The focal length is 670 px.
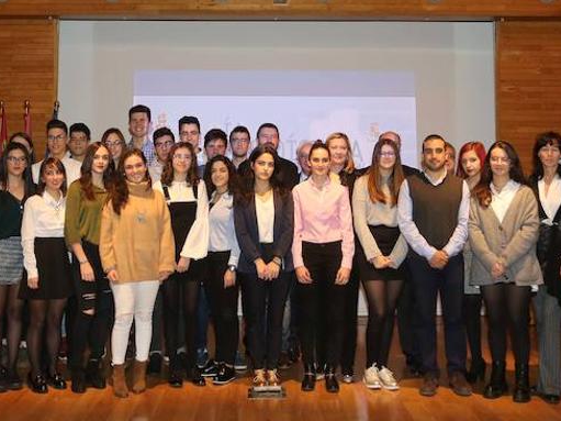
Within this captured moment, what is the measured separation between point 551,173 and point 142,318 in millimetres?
2462

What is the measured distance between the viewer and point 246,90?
6708 millimetres

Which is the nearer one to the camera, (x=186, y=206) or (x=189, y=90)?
(x=186, y=206)

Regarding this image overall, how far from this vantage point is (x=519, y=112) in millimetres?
6622

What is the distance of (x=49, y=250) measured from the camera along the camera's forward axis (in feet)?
12.6

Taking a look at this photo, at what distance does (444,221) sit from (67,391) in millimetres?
2318

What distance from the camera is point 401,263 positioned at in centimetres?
378

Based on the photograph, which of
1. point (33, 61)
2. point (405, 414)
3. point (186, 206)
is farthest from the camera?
point (33, 61)

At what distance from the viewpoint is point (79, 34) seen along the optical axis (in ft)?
22.2

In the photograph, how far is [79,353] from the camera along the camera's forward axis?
3.90 m

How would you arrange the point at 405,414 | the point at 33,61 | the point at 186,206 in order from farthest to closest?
the point at 33,61 > the point at 186,206 > the point at 405,414

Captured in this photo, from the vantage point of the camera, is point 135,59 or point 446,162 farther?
point 135,59

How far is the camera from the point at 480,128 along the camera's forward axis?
6769 millimetres

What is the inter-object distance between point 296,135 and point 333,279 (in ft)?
10.0

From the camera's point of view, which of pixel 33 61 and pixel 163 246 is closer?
pixel 163 246

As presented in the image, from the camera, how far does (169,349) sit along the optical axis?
158 inches

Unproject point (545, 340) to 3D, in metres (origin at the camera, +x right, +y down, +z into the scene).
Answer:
(1.46, 0.71, 3.66)

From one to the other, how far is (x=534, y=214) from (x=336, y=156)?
1.21 m

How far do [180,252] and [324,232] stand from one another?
2.78ft

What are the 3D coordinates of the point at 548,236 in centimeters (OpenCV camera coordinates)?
(149, 15, 369)

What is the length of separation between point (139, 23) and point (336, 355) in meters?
4.35

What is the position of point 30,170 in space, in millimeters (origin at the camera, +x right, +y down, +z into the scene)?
(-1526, -241, 4139)

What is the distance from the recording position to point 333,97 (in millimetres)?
6734
